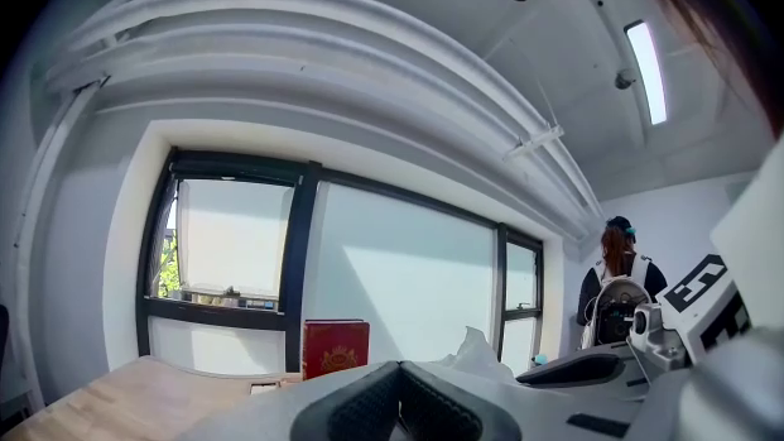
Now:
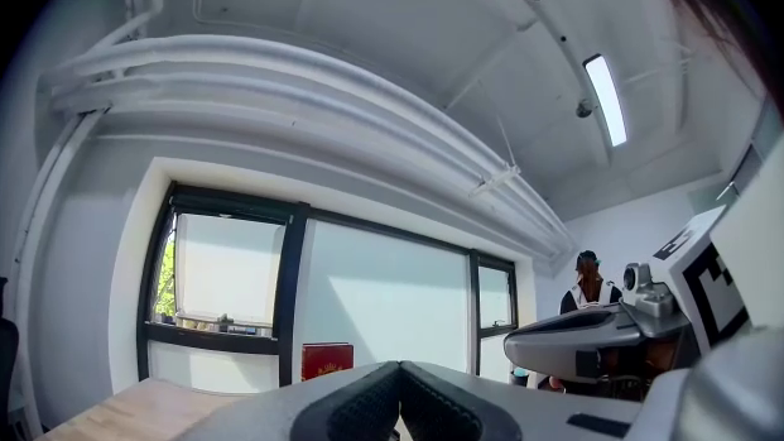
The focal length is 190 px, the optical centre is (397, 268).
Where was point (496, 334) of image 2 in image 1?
[520, 317]
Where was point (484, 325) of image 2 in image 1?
[508, 307]
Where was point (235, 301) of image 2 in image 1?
[240, 272]
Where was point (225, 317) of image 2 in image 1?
[231, 290]
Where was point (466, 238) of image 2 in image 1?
[495, 209]
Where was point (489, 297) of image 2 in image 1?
[515, 277]
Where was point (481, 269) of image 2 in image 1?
[509, 246]
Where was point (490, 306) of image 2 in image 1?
[516, 287]
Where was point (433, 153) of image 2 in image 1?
[465, 105]
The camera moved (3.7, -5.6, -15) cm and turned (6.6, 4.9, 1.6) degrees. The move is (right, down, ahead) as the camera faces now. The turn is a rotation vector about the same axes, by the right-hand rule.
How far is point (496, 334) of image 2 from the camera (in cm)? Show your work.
In image 1: (520, 317)
Lens distortion: too large to triangulate
Depth ≈ 202.9 cm
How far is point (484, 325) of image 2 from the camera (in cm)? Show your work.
In image 1: (508, 307)
Lens distortion: too large to triangulate
Depth ≈ 197.3 cm
